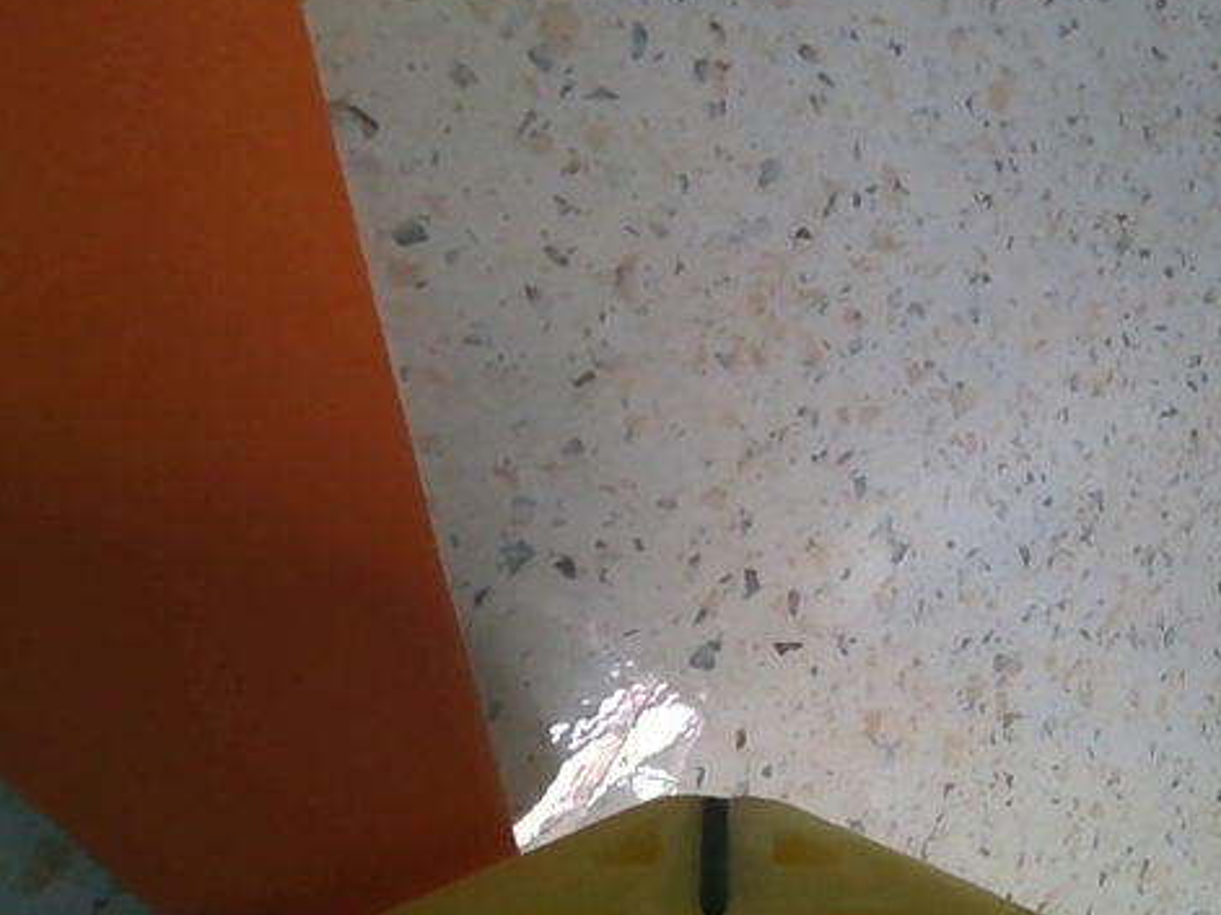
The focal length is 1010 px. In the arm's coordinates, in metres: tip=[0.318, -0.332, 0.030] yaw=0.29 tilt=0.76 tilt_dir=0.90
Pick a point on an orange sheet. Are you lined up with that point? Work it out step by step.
Orange sheet: pixel (159, 584)
Spot straight below the gripper: (611, 791)
Gap right in the image: about -0.044 m
Gap up in the image: about 0.028 m
Image right, in the arm's axes = (cos(yaw), sin(yaw)) = (cos(0.29), sin(0.29)) = (0.958, 0.286)
Image up, in the arm's axes = (-sin(yaw), cos(yaw)) = (-0.286, 0.958)
Move = gap right * image right + gap up * image up = -0.044 * (0.958, 0.286) + 0.028 * (-0.286, 0.958) = (-0.050, 0.014) m
Target = tip + move = (0.318, -0.332) + (-0.050, 0.014) = (0.268, -0.318) m
Length of the move = sqrt((-0.050)^2 + 0.014^2) = 0.052 m
Lined up (within 0.02 m)? 0.052 >= 0.02, so no
